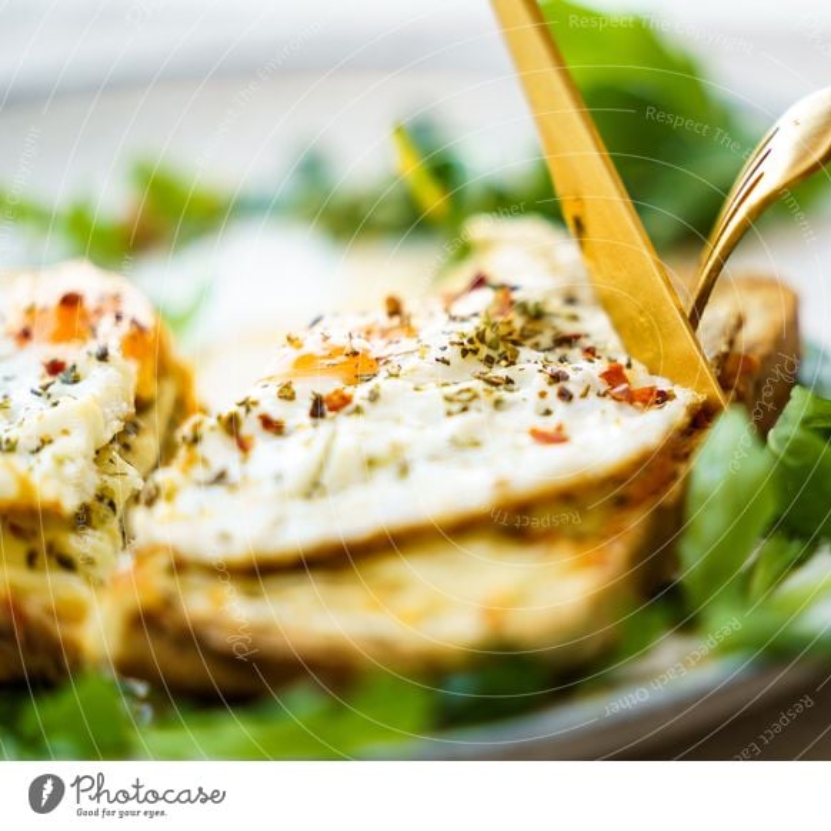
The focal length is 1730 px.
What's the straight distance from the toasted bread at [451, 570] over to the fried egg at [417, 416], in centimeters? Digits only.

2.5

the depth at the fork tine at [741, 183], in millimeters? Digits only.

295

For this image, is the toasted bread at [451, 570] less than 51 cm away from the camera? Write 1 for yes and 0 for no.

1

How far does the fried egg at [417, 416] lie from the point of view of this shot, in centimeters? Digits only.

25.7

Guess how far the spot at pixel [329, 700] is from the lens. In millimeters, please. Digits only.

245

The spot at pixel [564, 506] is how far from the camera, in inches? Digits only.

9.8

